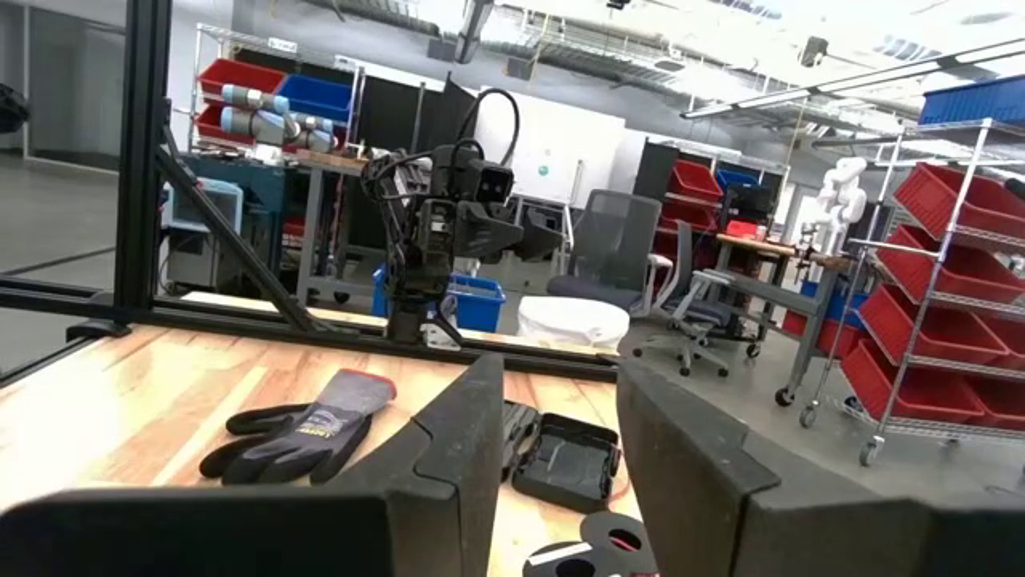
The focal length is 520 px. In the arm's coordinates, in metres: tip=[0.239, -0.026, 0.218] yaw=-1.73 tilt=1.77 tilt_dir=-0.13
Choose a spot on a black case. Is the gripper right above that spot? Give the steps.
Black case: at (564, 473)
Where the gripper would land: below the picture
Error right in the picture: about 0.077 m
Error up in the picture: about 0.376 m
Picture right, in the arm's axes = (cos(yaw), sin(yaw)) = (cos(-1.73), sin(-1.73)) = (-0.159, -0.987)
Picture up, in the arm's axes = (-sin(yaw), cos(yaw)) = (0.987, -0.159)
Move = error right * picture right + error up * picture up = 0.077 * (-0.159, -0.987) + 0.376 * (0.987, -0.159) = (0.359, -0.136) m
New position = tip + move = (0.239, -0.026) + (0.359, -0.136) = (0.598, -0.162) m
Distance to move = sqrt(0.359^2 + (-0.136)^2) = 0.384 m
Lined up (within 0.02 m)? 0.384 >= 0.02, so no
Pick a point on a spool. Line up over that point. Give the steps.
Spool: at (614, 531)
Where the gripper would land: below the picture
Error right in the picture: about 0.101 m
Error up in the picture: about 0.256 m
Picture right, in the arm's axes = (cos(yaw), sin(yaw)) = (cos(-1.73), sin(-1.73)) = (-0.159, -0.987)
Picture up, in the arm's axes = (-sin(yaw), cos(yaw)) = (0.987, -0.159)
Move = error right * picture right + error up * picture up = 0.101 * (-0.159, -0.987) + 0.256 * (0.987, -0.159) = (0.237, -0.140) m
New position = tip + move = (0.239, -0.026) + (0.237, -0.140) = (0.476, -0.166) m
Distance to move = sqrt(0.237^2 + (-0.140)^2) = 0.275 m
Lined up to begin with (within 0.02 m)? 0.275 >= 0.02, so no
